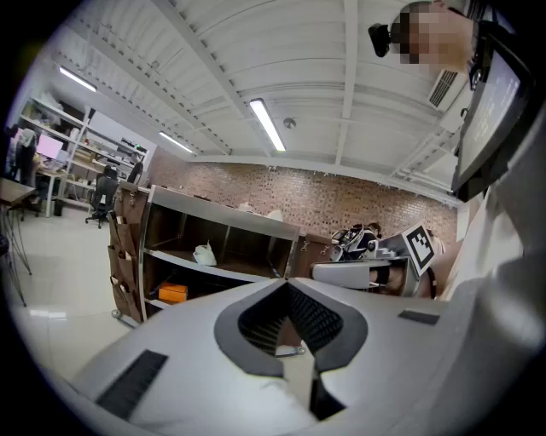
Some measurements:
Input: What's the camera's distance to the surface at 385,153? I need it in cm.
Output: 184
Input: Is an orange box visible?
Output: Yes.
